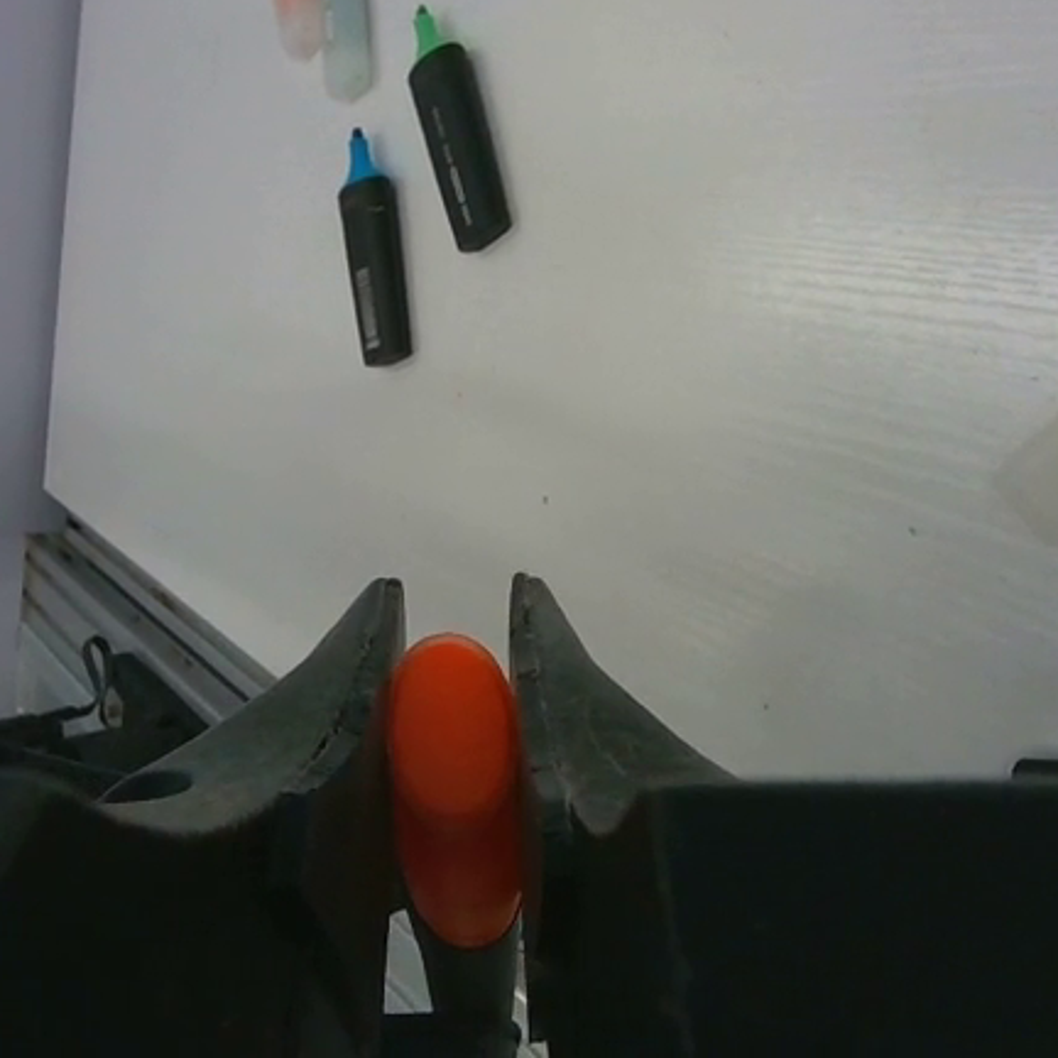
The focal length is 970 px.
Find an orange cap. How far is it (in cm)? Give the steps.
Location: (451, 701)
Edge pixels: (453, 635), (453, 944)
Size in pixels = 944 − 635 = 309 px
Actual size ≈ 3.8 cm
Depth = focal length × actual size / size in pixels = 970 × 3.8 / 309 = 11.9 cm
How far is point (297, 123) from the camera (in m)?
0.445
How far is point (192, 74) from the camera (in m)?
0.519
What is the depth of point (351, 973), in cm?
7.7
